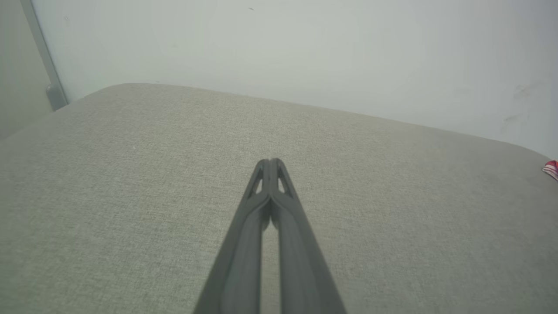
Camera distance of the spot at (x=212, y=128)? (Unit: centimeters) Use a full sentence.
The spot at (x=212, y=128) is at a depth of 33cm.
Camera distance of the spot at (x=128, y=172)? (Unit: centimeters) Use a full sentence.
The spot at (x=128, y=172) is at a depth of 24cm.
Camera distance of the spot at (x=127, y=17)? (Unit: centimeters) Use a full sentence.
The spot at (x=127, y=17) is at a depth of 56cm.
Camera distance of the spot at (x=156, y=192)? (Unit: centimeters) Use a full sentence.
The spot at (x=156, y=192) is at a depth of 22cm.
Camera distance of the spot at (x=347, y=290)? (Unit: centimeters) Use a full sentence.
The spot at (x=347, y=290) is at a depth of 18cm.
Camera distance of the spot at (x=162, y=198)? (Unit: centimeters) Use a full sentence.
The spot at (x=162, y=198) is at a depth of 22cm.
